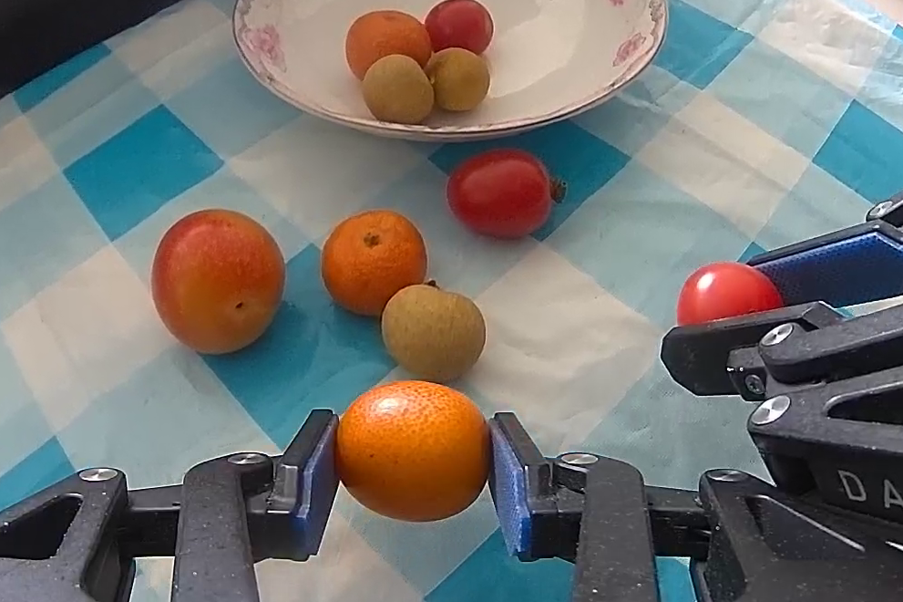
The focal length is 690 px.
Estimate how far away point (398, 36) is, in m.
0.253
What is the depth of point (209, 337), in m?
0.195
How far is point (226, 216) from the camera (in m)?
0.200
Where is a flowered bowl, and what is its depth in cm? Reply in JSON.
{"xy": [576, 3], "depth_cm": 29.8}
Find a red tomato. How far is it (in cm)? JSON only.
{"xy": [718, 291], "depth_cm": 15.9}
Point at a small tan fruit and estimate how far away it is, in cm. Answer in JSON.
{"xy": [434, 332], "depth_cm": 19.3}
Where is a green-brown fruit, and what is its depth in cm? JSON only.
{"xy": [459, 73], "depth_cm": 24.8}
